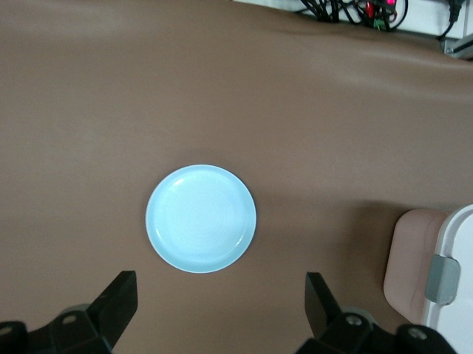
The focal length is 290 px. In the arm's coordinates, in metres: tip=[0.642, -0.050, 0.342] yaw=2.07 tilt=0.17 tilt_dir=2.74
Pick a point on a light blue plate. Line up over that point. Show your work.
Light blue plate: pixel (201, 210)
Going straight down, the gripper lands at: (207, 219)
Error right in the image: about -0.010 m
Error up in the image: about 0.017 m
Image right, in the arm's axes = (cos(yaw), sin(yaw)) = (cos(2.07), sin(2.07)) = (-0.479, 0.878)
Image up, in the arm's axes = (-sin(yaw), cos(yaw)) = (-0.878, -0.479)
Move = error right * image right + error up * image up = -0.010 * (-0.479, 0.878) + 0.017 * (-0.878, -0.479) = (-0.010, -0.017) m
New position = tip + move = (0.642, -0.050) + (-0.010, -0.017) = (0.632, -0.067) m
Length of the move = sqrt((-0.010)^2 + (-0.017)^2) = 0.01972 m
Lined up already (within 0.02 m)? 0.01972 < 0.02, so yes
